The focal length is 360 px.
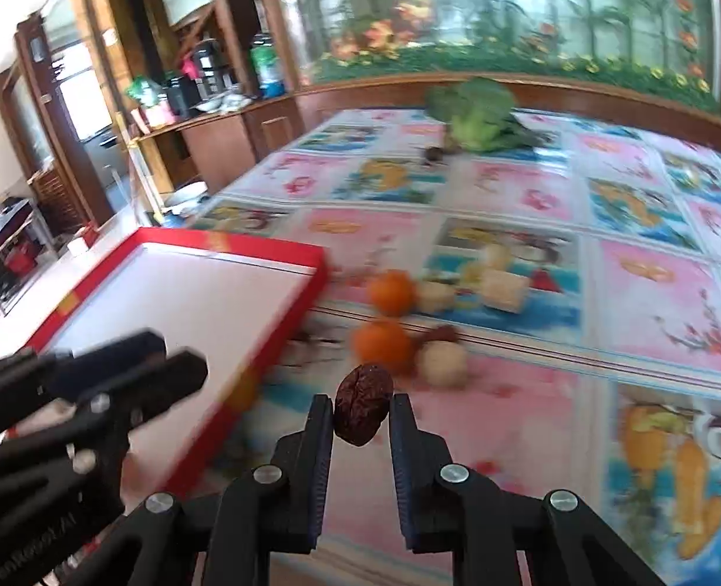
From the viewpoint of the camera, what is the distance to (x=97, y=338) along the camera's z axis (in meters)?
0.27

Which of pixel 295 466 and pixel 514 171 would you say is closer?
pixel 295 466

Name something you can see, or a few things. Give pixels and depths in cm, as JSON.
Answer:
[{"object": "counter", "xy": [658, 290], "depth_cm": 21.1}, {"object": "leafy green vegetable", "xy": [473, 114], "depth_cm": 41.1}]

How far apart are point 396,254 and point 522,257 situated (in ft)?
0.34

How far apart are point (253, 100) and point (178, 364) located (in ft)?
5.14

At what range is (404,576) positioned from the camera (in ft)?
0.39

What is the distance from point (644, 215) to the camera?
28.6 cm

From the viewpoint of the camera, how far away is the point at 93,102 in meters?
3.30

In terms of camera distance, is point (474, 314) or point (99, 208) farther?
point (99, 208)

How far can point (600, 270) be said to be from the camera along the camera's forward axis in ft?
0.78

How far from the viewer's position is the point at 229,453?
18.3 cm

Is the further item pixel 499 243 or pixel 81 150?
pixel 81 150

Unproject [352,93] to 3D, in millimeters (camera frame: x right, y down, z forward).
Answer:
(-31, -787, 1273)

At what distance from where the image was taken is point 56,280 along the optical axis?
2276 mm

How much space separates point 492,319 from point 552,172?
0.26m

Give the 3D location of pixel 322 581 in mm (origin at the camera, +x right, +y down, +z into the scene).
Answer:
(-17, 128, 123)

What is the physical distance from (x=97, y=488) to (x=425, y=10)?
1.48 metres

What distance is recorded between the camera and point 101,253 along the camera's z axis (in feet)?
7.87
